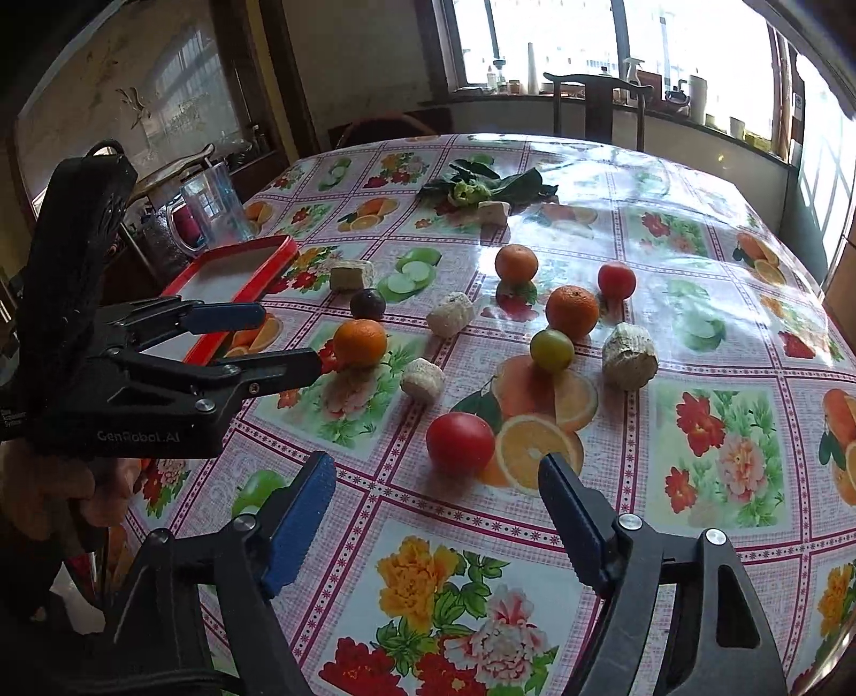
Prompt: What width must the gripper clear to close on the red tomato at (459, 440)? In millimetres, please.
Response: about 32 mm

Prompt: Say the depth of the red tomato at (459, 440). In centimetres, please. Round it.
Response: about 15 cm

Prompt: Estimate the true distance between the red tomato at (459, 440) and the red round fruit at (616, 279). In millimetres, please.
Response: about 174 mm

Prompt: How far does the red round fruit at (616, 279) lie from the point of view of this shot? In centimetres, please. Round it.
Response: about 21 cm

